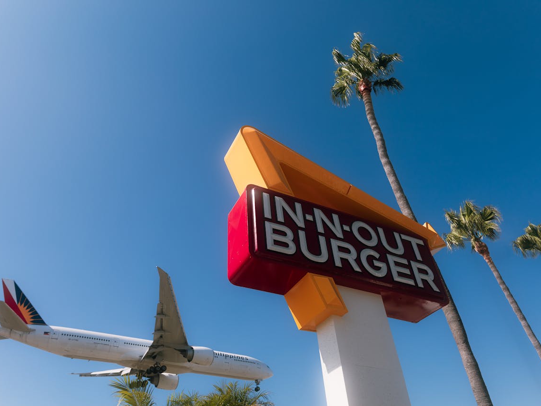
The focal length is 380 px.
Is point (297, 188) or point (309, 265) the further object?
point (297, 188)

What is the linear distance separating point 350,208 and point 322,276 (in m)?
2.00

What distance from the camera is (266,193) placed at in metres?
6.21

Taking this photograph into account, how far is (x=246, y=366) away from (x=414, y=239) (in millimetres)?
26030

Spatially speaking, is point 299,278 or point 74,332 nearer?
point 299,278

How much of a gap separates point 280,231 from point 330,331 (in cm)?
164

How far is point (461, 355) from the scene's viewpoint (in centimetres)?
976

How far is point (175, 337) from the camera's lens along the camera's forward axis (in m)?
26.2

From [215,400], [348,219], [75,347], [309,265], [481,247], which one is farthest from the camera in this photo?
[75,347]

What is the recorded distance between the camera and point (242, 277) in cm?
591

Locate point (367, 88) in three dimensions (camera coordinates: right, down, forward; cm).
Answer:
(391, -464, 1564)

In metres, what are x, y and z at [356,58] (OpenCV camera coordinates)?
(3.64, -6.09, 16.31)

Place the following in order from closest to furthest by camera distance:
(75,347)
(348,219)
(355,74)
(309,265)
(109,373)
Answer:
(309,265), (348,219), (355,74), (75,347), (109,373)

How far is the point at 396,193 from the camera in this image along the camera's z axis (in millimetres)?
12492

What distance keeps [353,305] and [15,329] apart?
31544mm

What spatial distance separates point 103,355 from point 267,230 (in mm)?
27166

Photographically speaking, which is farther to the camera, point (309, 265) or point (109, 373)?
point (109, 373)

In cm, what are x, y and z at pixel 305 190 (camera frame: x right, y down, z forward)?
(67, -24, 732)

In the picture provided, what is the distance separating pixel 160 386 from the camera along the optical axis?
27504 mm

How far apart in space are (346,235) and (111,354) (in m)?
26.9

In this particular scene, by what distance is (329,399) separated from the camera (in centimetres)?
538

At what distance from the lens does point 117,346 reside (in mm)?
27863

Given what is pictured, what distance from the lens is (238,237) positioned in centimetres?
601
